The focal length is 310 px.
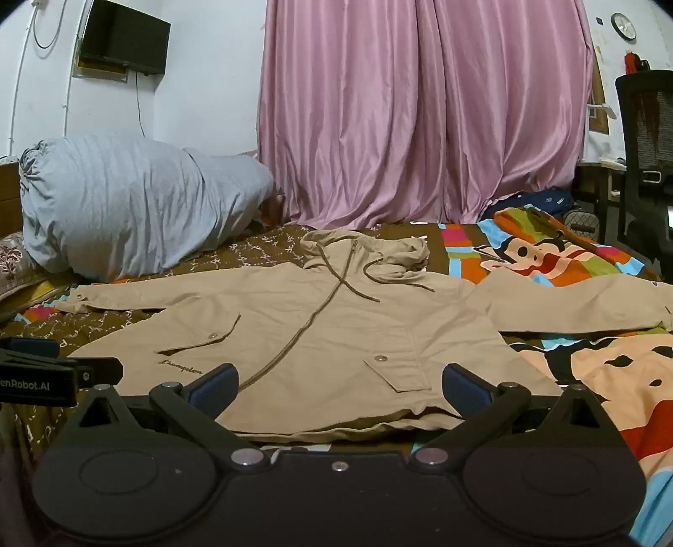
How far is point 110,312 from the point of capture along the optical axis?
1.714 feet

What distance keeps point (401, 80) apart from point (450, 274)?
965mm

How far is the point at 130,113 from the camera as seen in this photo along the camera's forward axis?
4.379 feet

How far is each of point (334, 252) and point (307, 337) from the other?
29.7 centimetres

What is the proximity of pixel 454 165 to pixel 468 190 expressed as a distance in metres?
0.128

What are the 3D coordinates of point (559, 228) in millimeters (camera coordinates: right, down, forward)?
(630, -176, 737)

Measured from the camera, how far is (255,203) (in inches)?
42.75

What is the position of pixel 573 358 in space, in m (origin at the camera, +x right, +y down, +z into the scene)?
(0.271, 0.080, 0.288)

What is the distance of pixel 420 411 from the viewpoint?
0.217 metres

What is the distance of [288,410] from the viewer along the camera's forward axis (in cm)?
26.3

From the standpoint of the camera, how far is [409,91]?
112.1cm

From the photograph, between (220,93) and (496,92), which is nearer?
(496,92)

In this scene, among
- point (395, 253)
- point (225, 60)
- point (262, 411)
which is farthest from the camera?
point (225, 60)

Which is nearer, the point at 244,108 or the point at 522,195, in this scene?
the point at 522,195

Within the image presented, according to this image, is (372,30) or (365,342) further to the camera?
(372,30)

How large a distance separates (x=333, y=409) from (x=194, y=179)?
0.974 metres

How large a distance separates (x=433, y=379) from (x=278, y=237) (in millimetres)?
881

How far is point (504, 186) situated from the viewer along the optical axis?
1.254 meters

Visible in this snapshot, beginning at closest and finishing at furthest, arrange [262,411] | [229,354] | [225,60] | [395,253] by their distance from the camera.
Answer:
[262,411], [229,354], [395,253], [225,60]

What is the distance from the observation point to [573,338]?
0.346m

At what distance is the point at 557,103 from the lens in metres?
1.084

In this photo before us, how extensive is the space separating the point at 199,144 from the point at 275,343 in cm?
160.8

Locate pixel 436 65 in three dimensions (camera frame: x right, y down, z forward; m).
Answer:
(0.417, -0.980, 1.075)
